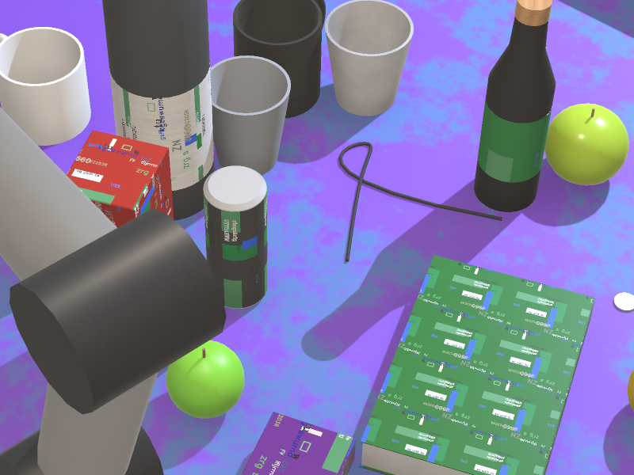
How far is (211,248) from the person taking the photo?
133.9cm

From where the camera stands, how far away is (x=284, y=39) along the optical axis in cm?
158.7

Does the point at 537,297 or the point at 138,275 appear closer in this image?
the point at 138,275

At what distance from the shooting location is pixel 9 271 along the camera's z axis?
1.413 meters

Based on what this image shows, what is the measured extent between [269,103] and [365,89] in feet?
0.322

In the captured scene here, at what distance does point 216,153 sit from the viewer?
1.521 meters

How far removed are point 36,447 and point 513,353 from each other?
1.448 ft

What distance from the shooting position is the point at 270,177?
1500 mm

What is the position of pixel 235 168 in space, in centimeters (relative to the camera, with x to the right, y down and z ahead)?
(-6.8, -5.8, 131.9)

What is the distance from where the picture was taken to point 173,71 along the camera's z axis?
52.21 inches

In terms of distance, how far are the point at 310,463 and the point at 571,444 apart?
0.223 meters

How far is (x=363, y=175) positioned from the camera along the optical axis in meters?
1.500

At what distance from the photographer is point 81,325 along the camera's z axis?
0.811m

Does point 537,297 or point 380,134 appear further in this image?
point 380,134

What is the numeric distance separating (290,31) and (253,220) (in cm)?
33.3

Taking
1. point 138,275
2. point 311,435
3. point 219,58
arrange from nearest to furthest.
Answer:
point 138,275, point 311,435, point 219,58

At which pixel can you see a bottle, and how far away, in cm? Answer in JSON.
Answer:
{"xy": [517, 114], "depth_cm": 138.3}

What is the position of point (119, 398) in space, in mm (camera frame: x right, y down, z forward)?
(-113, 92, 896)
